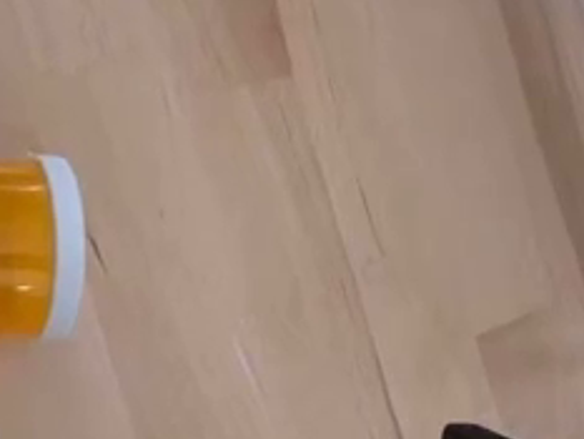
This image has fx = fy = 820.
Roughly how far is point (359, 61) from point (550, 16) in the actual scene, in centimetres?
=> 11.0 centimetres
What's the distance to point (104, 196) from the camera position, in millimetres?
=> 227 millimetres
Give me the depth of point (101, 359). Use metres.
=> 0.215 metres
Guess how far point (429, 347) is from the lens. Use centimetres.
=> 28.8 centimetres
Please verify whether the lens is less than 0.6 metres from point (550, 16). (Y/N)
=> Y
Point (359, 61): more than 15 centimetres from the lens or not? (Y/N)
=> Y
